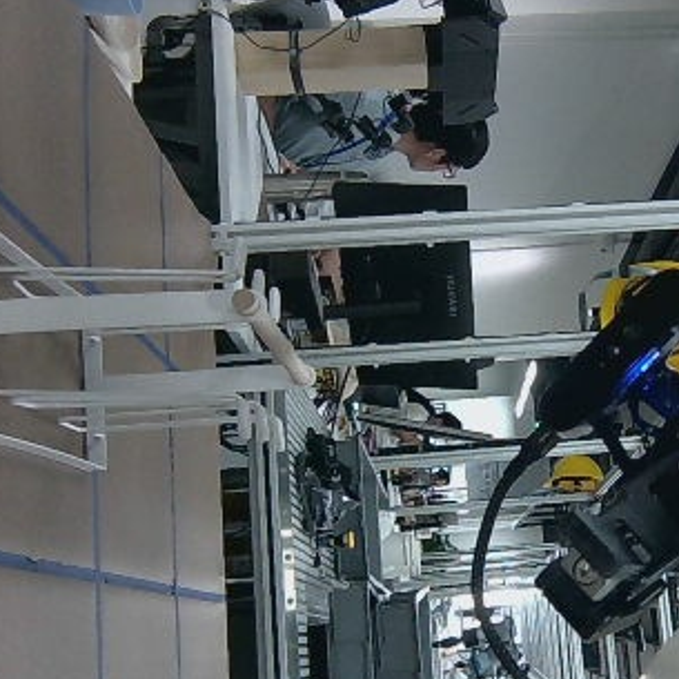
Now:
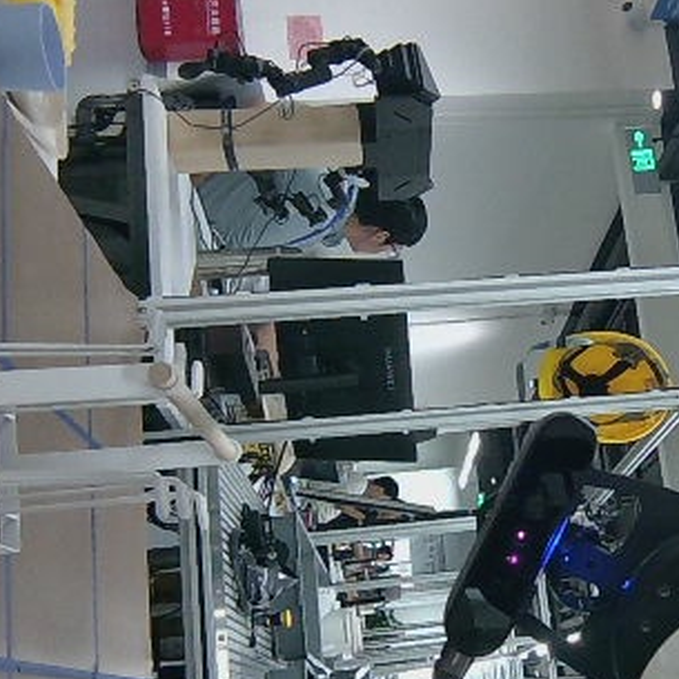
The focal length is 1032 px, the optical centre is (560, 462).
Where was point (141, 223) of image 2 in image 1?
[210, 147]
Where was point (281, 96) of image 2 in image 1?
[348, 18]
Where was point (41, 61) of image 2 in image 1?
out of view
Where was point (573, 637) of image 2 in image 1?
moved
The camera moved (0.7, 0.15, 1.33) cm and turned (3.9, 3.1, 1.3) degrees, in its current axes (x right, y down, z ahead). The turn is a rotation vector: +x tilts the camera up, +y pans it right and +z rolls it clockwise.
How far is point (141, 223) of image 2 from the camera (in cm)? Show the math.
In image 1: (210, 147)
Lens distortion: small
Corrected for the turn = (210, 147) rotated by (-3.9, -3.1, -1.3) degrees = (147, 225)
Disparity in x = 147 − 141 = 6 px, too small to triangulate
Depth by eye ≈ 200.0 cm
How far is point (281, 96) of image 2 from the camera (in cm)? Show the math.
In image 1: (348, 18)
Lens distortion: small
Corrected for the turn = (348, 18) rotated by (-3.9, -3.1, -1.3) degrees = (286, 99)
Disparity in x = 286 − 281 = 5 px, too small to triangulate
Depth by eye ≈ 213.3 cm
